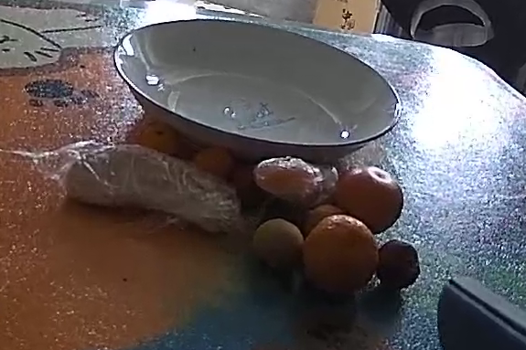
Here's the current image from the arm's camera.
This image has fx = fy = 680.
- the small orange located at x=339, y=256 aperture needed: 0.037 m
- the white bowl z-depth: 0.528 m
- estimated depth of the small orange located at x=339, y=256: 0.325 m
